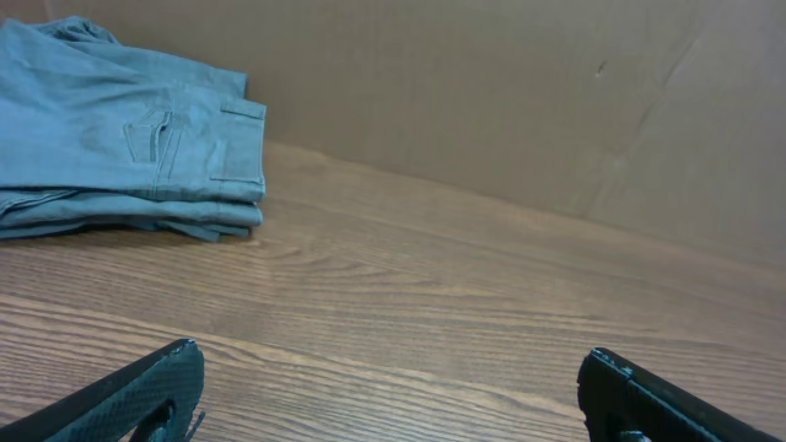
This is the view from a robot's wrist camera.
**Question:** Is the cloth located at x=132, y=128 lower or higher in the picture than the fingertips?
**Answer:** Higher.

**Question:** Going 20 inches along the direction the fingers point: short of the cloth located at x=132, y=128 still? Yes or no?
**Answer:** No.

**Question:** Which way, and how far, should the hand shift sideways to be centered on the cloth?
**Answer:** Left: 10.0 inches.

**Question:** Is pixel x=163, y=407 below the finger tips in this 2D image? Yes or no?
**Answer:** Yes.

